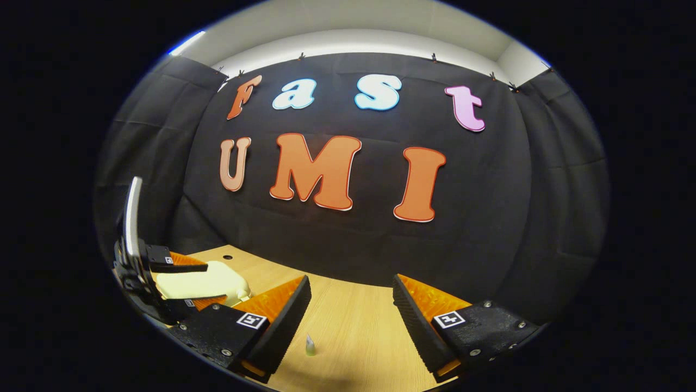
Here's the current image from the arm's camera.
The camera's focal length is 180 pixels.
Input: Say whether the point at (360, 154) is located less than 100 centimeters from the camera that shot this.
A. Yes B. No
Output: A
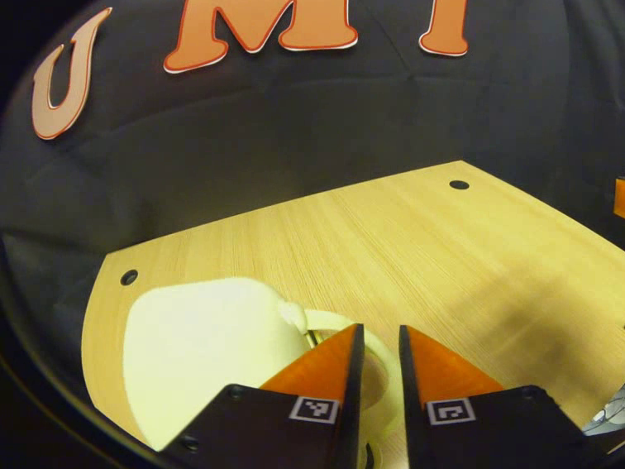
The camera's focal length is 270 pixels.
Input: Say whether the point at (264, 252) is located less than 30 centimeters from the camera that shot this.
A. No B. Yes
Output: A
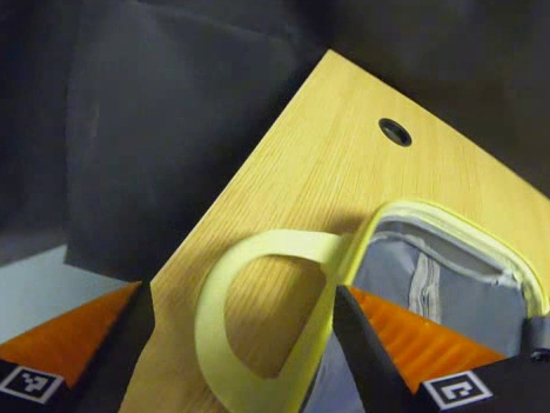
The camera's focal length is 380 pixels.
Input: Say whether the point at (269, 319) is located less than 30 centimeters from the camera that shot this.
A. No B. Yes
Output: B
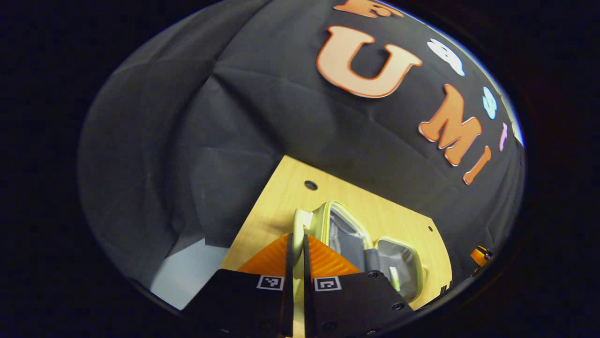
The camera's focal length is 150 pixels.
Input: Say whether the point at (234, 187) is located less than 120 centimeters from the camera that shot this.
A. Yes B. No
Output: A
